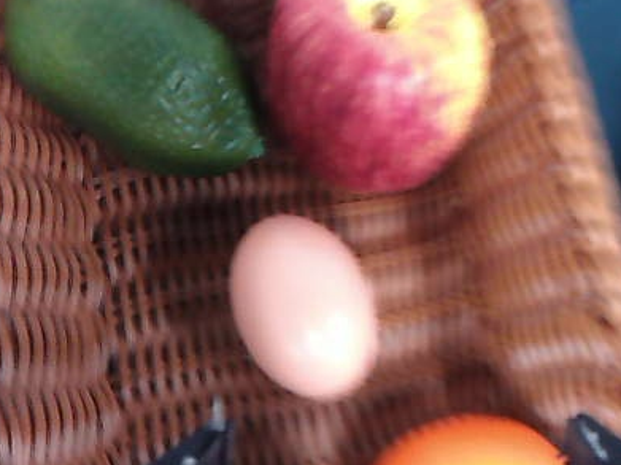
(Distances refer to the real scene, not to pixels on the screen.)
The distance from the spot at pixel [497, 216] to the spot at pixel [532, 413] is 0.070 m.
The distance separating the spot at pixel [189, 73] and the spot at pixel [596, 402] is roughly 0.161 m.
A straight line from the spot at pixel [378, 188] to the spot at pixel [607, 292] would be 0.081 m long.
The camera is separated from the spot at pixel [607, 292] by 0.212 m.
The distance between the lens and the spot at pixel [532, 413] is 0.238 m.
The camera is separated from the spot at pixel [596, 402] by 0.216 m.
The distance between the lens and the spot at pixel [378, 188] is 0.239 m.
